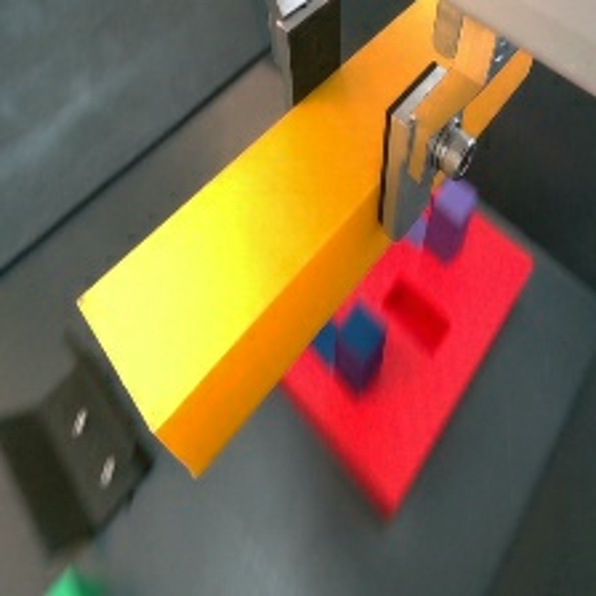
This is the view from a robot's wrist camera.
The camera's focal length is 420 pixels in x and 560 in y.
Teleop here, how wide is the purple block at (456,203) so I can set the jaws? Tell me briefly.
Probably around 3.0 cm.

what is distance of the purple block at (456,203) to the camera
Tell me briefly.
Close to 37.3 cm.

What's the straight distance from the purple block at (456,203) over to the red board at (443,320)? Tell me briefly.
About 8.5 cm.

